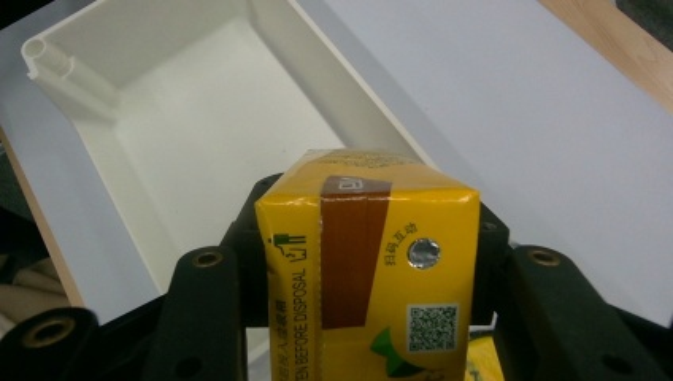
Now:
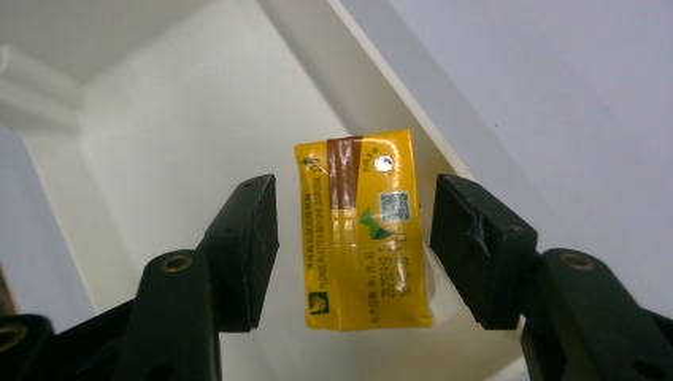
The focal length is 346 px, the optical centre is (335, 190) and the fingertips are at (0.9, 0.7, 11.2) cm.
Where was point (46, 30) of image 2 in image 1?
[100, 46]
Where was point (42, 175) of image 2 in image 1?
[92, 153]
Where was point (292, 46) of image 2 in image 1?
[281, 61]
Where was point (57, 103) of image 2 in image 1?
[101, 101]
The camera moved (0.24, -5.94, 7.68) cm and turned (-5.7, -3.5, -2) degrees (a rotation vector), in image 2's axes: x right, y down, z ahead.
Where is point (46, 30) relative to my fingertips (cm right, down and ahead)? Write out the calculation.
Match in image 1: (100, 46)
Lens distortion: small
With the camera's turn undone = (100, 46) rotated by (5.7, 3.5, 2) degrees = (125, 2)
Shift in x = 125 − 46 = 79 px
Pixels from centre = 125 − 335 = -210 px
Depth = (focal length × move right − pixels from centre × move ahead) / shift = (346 × 0.24 − (-210) × 7.68) / 79 = (83.04 − (-1612.8)) / 79 = 1695.84 / 79 = 21.5 cm
Right of the camera = (x − centre x) × depth / focal length = (46 − 335) × 21.5 / 346 = -18.0 cm
Down from the camera = (y − centre y) × depth / focal length = (30 − 190) × 21.5 / 346 = -9.9 cm
Offset = (right, down, depth) − fingertips = (-18.0, -9.9, 21.5) − (0.9, 0.7, 11.2) = (-18.9, -10.6, 10.3) cm
Between the fingers? no
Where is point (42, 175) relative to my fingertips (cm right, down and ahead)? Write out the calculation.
Match in image 1: (92, 153)
Lens distortion: small
With the camera's turn undone = (92, 153) rotated by (5.7, 3.5, 2) degrees = (121, 112)
Shift in x = 121 − 42 = 79 px
Pixels from centre = 121 − 335 = -214 px
Depth = (focal length × move right − pixels from centre × move ahead) / shift = (346 × 0.24 − (-214) × 7.68) / 79 = (83.04 − (-1643.52)) / 79 = 1726.56 / 79 = 21.9 cm
Right of the camera ≈ -18.8 cm
Down from the camera ≈ -0.9 cm
Offset = (right, down, depth) − fingertips = (-18.8, -0.9, 21.9) − (0.9, 0.7, 11.2) = (-19.7, -1.6, 10.7) cm
Between the fingers? no
